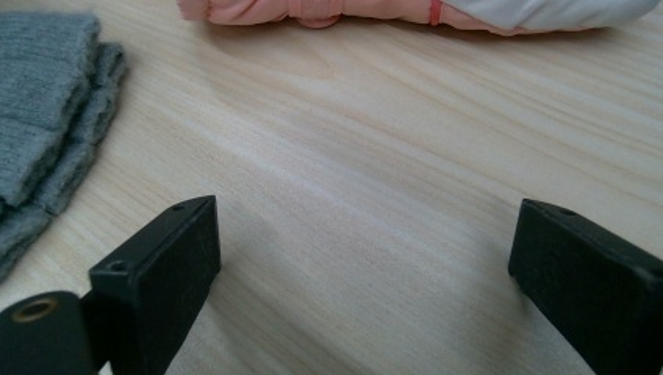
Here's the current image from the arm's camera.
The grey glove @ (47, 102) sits 11 cm from the camera.
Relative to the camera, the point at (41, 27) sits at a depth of 12 cm.
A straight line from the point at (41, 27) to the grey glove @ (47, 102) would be 3 cm long.
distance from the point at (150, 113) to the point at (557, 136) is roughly 15 cm
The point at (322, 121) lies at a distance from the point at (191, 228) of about 7 cm.
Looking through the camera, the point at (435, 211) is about 11 cm away.
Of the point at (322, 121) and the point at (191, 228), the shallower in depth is the point at (191, 228).
